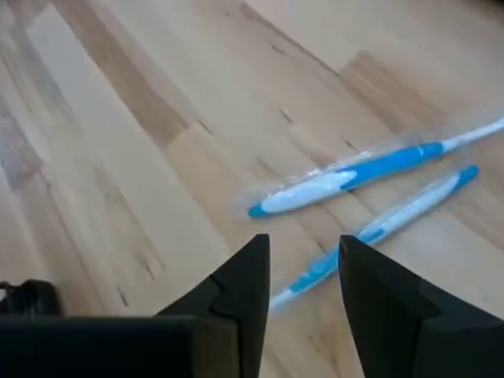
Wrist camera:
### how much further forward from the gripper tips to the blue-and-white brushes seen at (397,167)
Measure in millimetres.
About 92 millimetres.

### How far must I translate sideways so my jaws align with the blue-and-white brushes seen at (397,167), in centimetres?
6.1 centimetres right.

